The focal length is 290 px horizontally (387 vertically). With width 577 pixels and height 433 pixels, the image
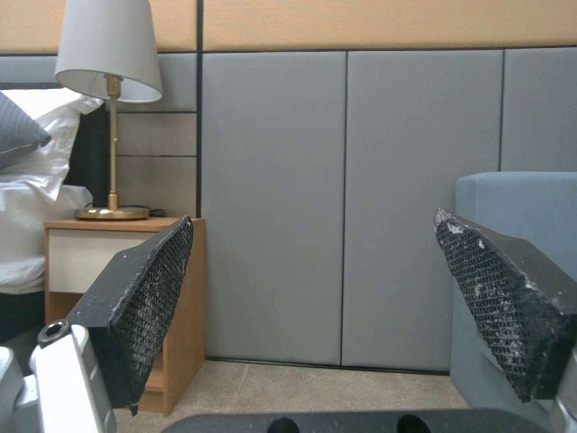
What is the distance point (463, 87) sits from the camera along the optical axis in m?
1.062

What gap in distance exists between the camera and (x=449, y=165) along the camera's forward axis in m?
1.083

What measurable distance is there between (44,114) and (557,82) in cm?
178.3

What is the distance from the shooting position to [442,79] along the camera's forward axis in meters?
1.065

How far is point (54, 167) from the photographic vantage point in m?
0.977

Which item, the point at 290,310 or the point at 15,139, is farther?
the point at 290,310

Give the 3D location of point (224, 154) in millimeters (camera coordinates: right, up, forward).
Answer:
(-254, 185, 1156)

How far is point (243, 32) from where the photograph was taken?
1088 mm

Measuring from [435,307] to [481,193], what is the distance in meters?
0.385

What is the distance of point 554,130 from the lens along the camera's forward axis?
104.5 centimetres

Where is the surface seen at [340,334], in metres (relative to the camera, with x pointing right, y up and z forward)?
(0.203, -0.347, 1.153)

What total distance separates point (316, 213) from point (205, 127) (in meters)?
0.506

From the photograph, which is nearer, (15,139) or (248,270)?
(15,139)

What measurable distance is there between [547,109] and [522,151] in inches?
5.45

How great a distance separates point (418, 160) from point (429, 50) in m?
0.301

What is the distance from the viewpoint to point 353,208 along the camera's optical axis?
3.693ft

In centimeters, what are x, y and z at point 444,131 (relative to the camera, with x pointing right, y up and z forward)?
(57.6, 23.7, 107.8)

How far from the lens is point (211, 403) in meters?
0.945

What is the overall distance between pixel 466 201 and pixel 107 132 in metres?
1.358

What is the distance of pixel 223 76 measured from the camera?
112.4 centimetres
